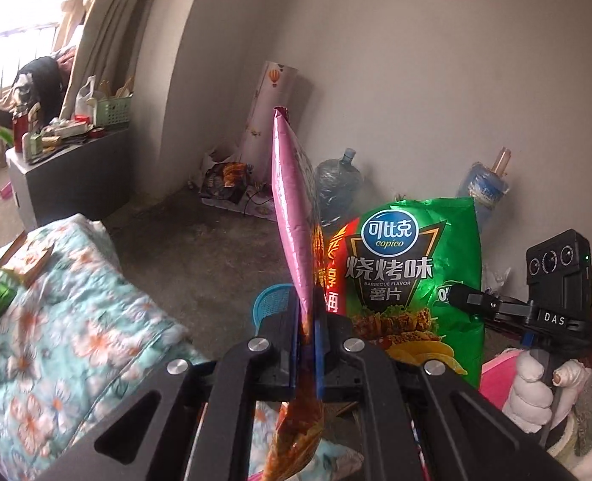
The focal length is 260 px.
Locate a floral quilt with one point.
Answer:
[60, 326]

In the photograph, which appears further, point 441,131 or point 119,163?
point 441,131

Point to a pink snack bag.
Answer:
(291, 199)

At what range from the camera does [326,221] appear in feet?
4.742

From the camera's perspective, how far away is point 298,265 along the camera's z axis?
3.72 inches

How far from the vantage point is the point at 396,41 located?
1040 mm

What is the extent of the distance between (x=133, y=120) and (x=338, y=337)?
143.6cm

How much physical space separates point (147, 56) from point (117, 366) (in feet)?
4.285

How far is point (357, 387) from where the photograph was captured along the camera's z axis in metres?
0.064

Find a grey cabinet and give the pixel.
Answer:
(69, 174)

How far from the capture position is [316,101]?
4.434 feet

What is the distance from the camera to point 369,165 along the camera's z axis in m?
1.464

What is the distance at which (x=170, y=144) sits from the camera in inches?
45.27

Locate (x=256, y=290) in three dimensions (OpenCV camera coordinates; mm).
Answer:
(-160, 203, 1032)

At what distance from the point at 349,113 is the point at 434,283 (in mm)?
1397

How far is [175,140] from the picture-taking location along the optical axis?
116.6 cm

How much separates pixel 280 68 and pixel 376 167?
0.787 m

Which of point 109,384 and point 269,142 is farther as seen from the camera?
point 269,142

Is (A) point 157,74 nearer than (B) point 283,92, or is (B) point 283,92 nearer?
(A) point 157,74

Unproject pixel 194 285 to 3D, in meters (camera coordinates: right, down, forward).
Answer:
(-0.394, 0.175, 0.947)
